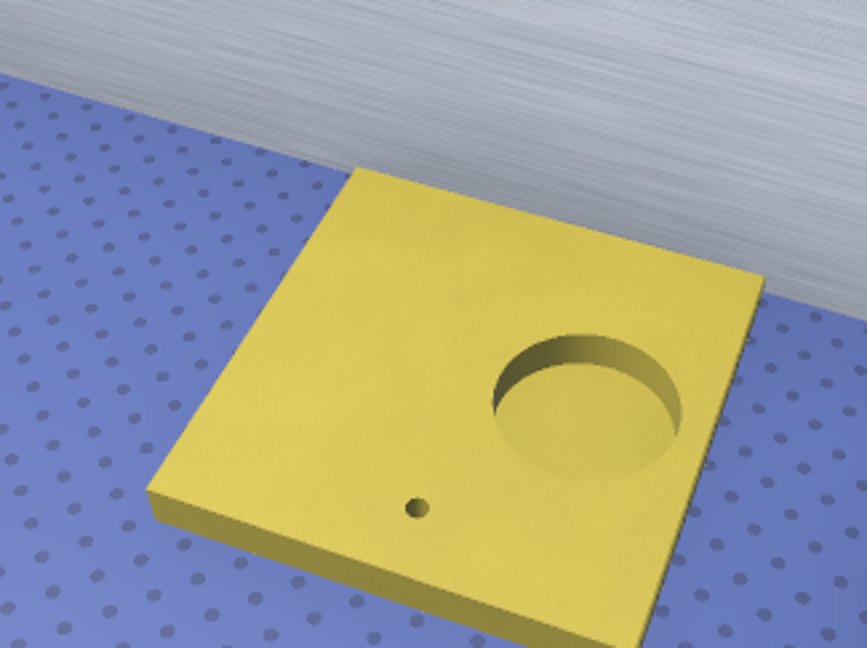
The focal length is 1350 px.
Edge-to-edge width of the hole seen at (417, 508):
0.2 inches
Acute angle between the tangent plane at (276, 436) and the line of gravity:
90 degrees
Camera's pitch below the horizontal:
48 degrees
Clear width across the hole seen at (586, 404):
1.5 inches
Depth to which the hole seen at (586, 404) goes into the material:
0.4 inches
